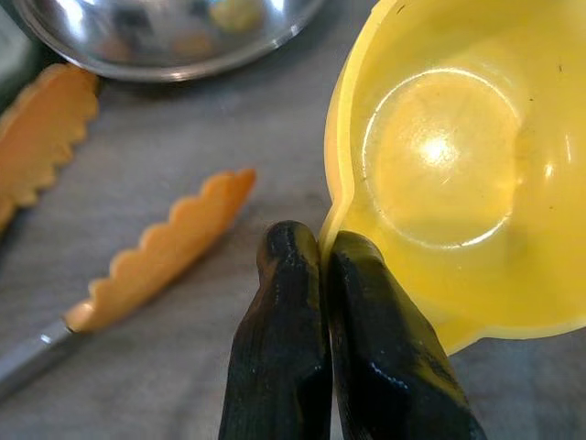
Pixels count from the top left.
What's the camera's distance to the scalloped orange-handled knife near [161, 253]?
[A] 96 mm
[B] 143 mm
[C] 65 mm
[B] 143 mm
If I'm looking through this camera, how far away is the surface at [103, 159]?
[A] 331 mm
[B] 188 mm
[B] 188 mm
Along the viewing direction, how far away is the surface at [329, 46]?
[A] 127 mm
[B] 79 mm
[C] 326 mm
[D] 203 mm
[D] 203 mm
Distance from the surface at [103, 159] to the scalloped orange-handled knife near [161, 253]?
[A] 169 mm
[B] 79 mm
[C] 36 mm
[B] 79 mm
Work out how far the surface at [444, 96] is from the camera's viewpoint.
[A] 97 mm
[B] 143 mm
[B] 143 mm
